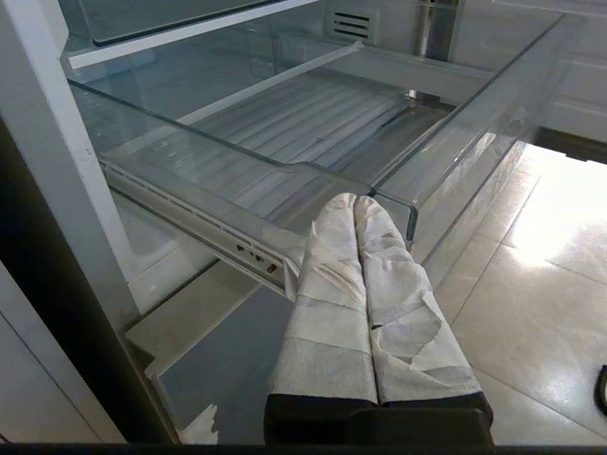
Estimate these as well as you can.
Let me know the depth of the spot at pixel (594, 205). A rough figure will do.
163 centimetres.
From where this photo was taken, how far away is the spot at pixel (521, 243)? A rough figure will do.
150 centimetres.
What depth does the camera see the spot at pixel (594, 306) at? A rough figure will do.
130 centimetres.
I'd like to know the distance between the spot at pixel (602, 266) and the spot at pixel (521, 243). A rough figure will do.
28 centimetres.
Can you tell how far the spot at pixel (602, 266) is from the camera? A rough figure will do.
141 centimetres.
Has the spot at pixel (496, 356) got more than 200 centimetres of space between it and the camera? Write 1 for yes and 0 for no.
0
